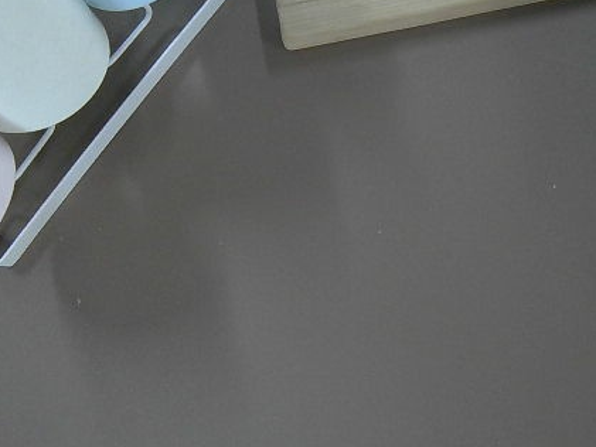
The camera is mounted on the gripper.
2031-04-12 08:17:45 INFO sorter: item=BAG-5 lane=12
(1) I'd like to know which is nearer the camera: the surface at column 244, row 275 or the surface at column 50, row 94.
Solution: The surface at column 50, row 94
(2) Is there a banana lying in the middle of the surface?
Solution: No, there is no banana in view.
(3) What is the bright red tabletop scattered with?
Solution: The surface is dark grey-brown, not red; it has a few tiny pale specks.
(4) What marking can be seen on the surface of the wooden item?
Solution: It has fine wood grain lines.
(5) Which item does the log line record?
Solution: The log line records item BAG-5.
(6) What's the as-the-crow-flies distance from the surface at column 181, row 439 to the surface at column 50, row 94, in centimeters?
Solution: 19.8cm
